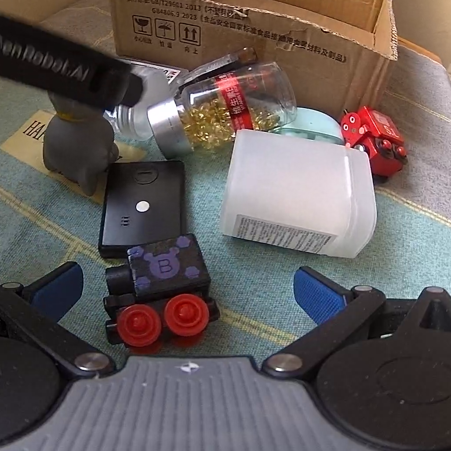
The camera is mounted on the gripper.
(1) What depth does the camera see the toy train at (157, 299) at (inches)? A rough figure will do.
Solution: 6 in
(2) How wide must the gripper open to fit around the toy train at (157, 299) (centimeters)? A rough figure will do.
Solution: 5 cm
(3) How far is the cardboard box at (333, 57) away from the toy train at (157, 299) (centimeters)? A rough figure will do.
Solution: 20 cm
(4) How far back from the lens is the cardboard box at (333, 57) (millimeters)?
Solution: 208 mm
